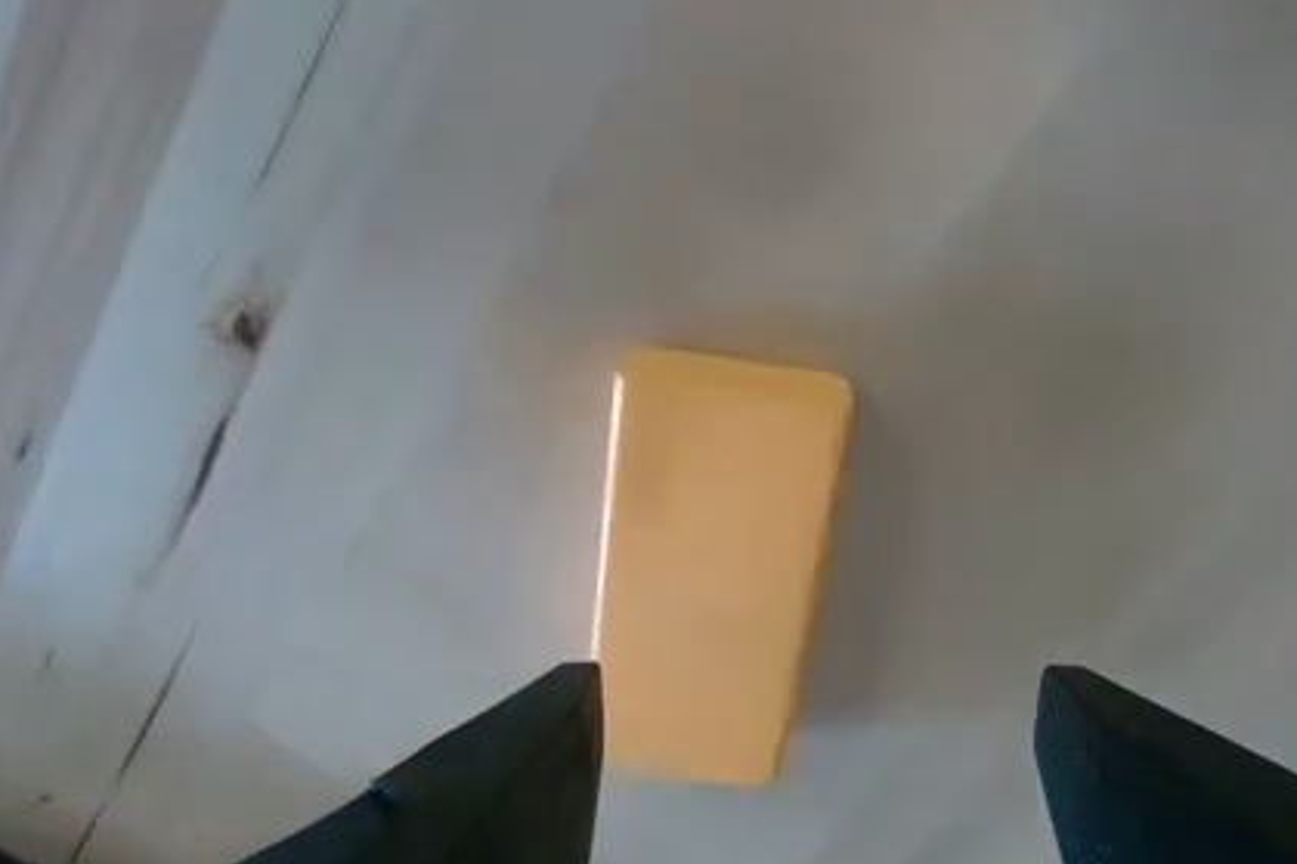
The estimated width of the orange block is 1.1 in.
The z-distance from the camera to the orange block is 4.9 in.
